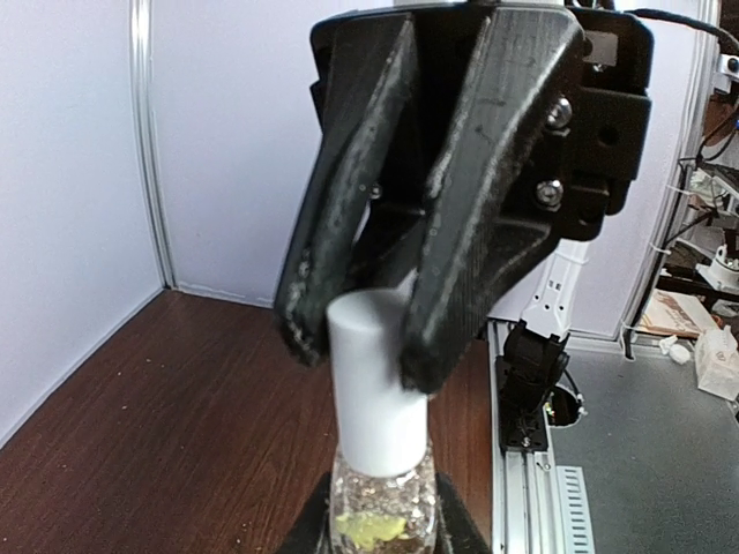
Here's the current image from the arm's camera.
What's the range from the camera to pixel (566, 170)?
A) 56 millimetres B) 92 millimetres
B
For this photo, is pixel (383, 53) or pixel (510, 481) closer to the camera?
A) pixel (383, 53) B) pixel (510, 481)
A
Next: pixel (240, 54) or pixel (552, 499), which is closer to the camera?
A) pixel (552, 499) B) pixel (240, 54)
A
In terms of distance to the camera, which is greater: pixel (239, 530) or pixel (191, 128)?
A) pixel (191, 128) B) pixel (239, 530)
A
Work out how far pixel (566, 170) is from pixel (383, 53).
A) 7 millimetres B) 14 millimetres C) 56 millimetres D) 28 millimetres
C
